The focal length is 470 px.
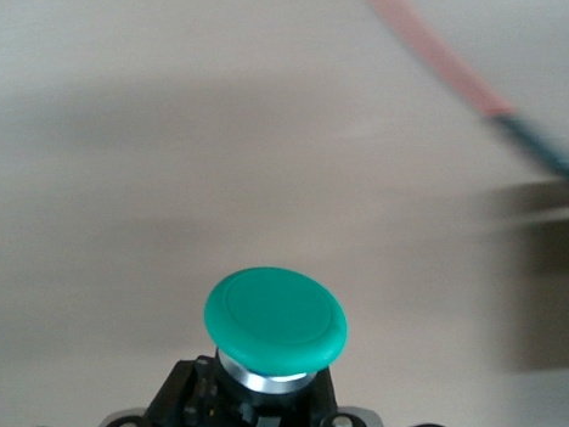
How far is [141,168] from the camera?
0.773 feet

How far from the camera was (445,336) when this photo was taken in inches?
10.51

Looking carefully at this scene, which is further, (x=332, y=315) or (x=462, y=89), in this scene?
(x=462, y=89)

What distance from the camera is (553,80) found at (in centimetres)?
21.5

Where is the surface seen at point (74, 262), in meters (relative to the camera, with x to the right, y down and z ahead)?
(-0.115, 0.027, 0.256)

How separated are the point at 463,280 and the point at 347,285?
63mm

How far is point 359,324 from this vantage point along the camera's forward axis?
0.266 meters

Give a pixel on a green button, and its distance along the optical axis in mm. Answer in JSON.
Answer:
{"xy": [274, 319], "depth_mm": 125}

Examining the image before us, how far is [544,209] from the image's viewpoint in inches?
9.36

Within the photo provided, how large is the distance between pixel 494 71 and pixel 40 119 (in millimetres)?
217

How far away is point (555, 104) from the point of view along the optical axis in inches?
8.62

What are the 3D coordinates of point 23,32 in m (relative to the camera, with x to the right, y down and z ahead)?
(-0.120, -0.083, 0.213)

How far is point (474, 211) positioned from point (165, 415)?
0.180 m

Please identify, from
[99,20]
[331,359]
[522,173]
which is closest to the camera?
[331,359]

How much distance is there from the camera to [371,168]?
0.764 feet

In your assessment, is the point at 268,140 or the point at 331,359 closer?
the point at 331,359

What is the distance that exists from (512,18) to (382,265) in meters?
0.132

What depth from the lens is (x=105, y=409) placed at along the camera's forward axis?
293mm
